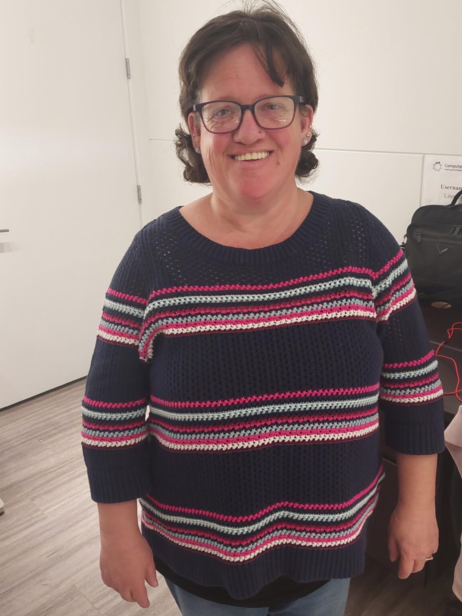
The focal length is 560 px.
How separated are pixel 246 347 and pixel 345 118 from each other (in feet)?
5.16

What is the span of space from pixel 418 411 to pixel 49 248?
7.77ft

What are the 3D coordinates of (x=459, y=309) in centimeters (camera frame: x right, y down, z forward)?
(75, 1, 183)

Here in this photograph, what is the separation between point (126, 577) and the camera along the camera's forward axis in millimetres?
996

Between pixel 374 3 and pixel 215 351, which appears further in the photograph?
pixel 374 3

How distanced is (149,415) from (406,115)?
1511 mm

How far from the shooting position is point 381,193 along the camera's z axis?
2.10 m

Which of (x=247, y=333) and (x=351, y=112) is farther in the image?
(x=351, y=112)

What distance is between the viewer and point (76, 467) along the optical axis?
97.9 inches

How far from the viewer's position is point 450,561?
1617 mm

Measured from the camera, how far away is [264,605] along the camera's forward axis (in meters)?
1.01

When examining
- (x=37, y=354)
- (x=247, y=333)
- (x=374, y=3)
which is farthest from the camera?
(x=37, y=354)

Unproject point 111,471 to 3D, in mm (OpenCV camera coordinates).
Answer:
(-195, 266, 931)

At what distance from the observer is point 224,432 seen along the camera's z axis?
874mm

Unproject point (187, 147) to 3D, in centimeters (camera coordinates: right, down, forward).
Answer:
(-8, -30, 104)

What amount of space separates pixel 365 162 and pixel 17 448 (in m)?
1.99

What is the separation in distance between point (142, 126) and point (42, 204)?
75 centimetres

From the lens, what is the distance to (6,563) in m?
2.00

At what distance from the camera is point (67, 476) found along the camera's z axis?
243cm

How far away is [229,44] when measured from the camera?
838mm

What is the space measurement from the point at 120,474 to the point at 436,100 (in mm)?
1591

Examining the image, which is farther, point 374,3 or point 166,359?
point 374,3

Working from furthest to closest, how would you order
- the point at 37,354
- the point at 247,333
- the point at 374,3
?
the point at 37,354
the point at 374,3
the point at 247,333
